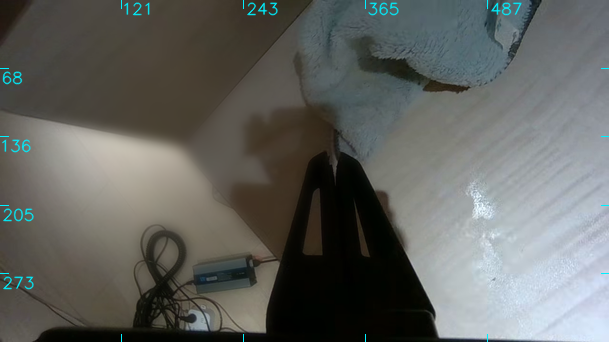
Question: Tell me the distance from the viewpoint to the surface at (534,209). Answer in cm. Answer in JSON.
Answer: {"answer_cm": 20.5}

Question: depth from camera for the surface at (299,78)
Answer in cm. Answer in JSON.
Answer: {"answer_cm": 24.8}

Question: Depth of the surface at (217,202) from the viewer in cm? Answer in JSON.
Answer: {"answer_cm": 103.3}

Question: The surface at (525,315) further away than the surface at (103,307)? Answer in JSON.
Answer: {"answer": false}

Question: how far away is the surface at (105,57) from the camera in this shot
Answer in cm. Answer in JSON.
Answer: {"answer_cm": 16.1}

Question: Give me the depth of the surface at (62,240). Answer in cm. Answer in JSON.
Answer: {"answer_cm": 123.5}

